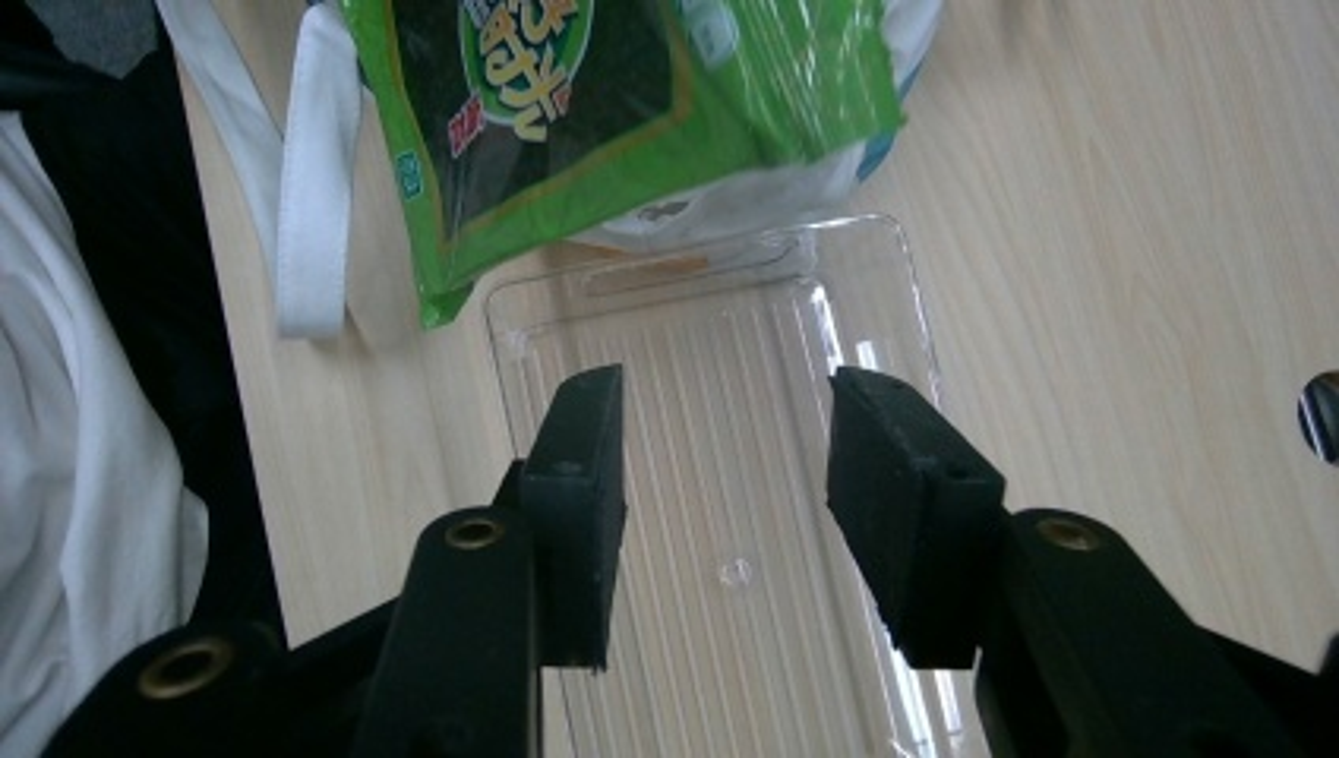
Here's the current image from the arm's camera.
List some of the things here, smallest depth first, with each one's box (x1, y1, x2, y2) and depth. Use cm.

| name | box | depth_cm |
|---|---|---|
| white strap | [158, 0, 360, 338] | 24.3 |
| white cloth | [0, 114, 208, 755] | 29.8 |
| clear plastic tray | [486, 218, 966, 758] | 30.6 |

